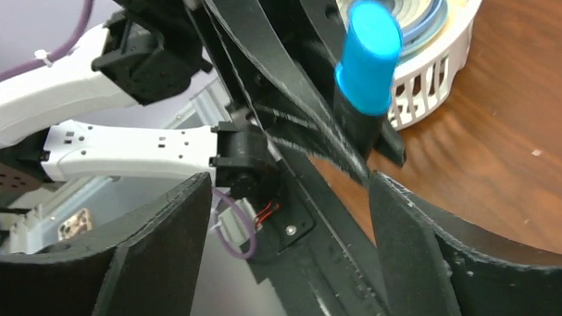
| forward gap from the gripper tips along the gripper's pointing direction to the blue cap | 1.2 cm |
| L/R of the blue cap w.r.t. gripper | right |
